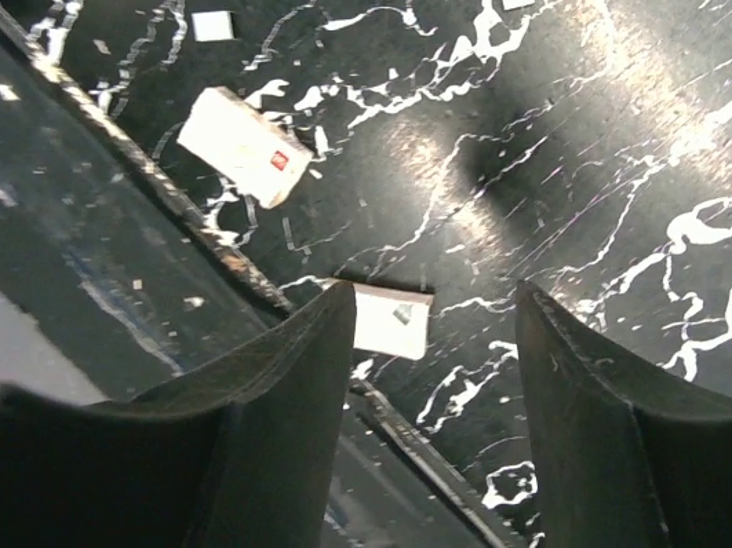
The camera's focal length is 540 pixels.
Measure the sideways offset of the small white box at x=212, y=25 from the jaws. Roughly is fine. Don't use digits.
left: one hundred four millimetres
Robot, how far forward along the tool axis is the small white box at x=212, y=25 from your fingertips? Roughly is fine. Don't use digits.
one hundred fifty millimetres
